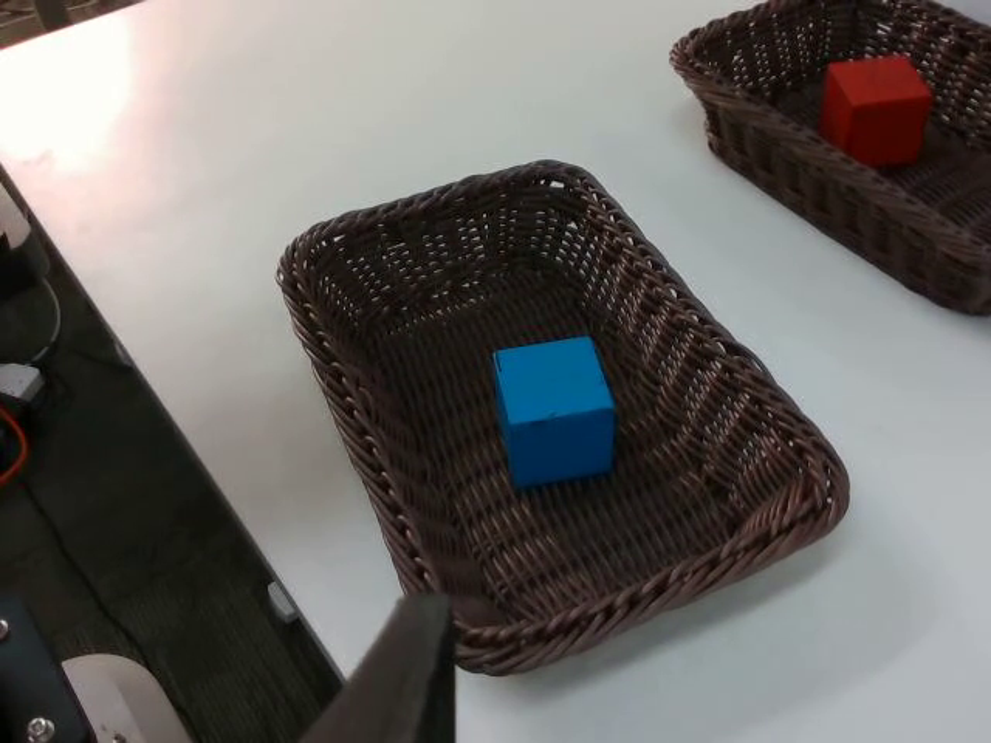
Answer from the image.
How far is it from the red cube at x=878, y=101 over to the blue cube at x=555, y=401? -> ~0.310m.
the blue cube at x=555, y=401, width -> ~0.053m.
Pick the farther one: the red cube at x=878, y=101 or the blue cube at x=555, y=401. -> The red cube.
